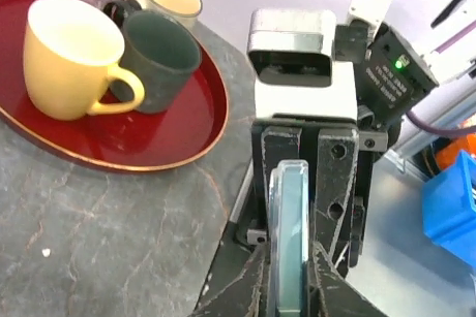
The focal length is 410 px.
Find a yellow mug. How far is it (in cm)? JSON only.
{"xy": [75, 44], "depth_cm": 37.4}
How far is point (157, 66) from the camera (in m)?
0.435
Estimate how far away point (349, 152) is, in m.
0.215
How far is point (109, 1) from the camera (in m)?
0.471
